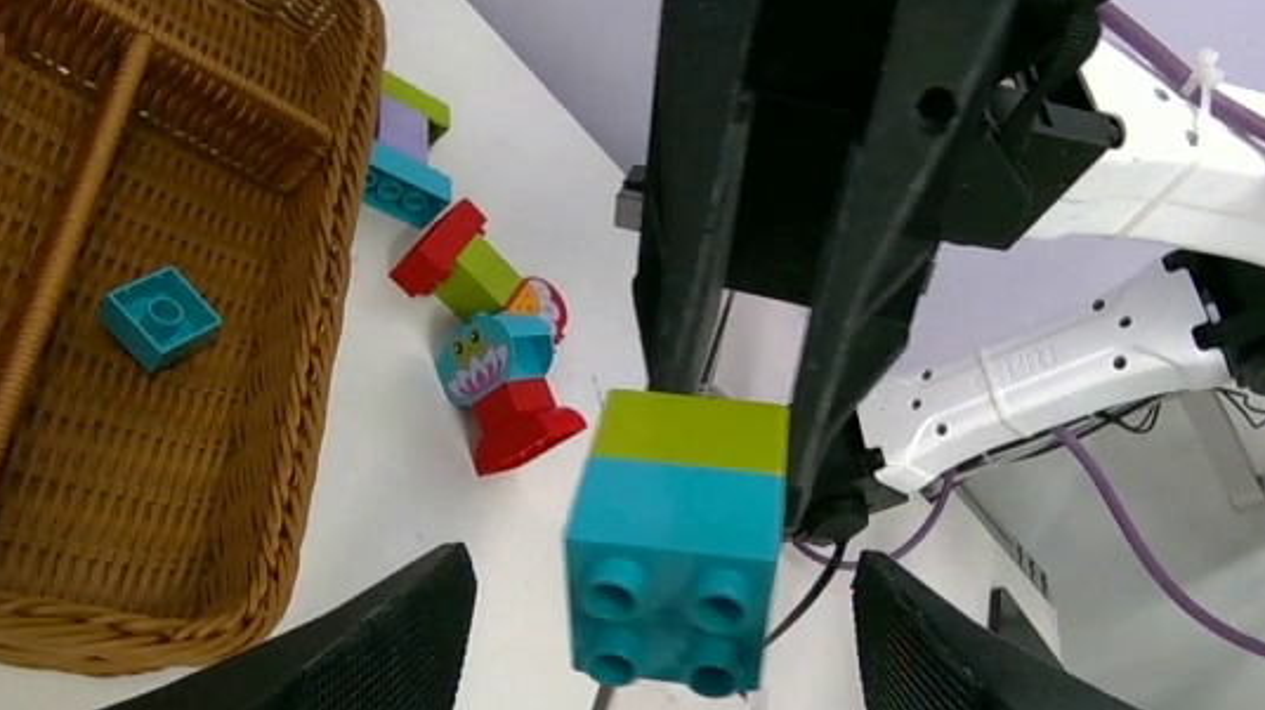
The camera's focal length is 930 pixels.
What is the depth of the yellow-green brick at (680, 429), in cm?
15.4
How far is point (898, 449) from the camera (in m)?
0.554
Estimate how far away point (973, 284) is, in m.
0.834
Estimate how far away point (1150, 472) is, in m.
1.009
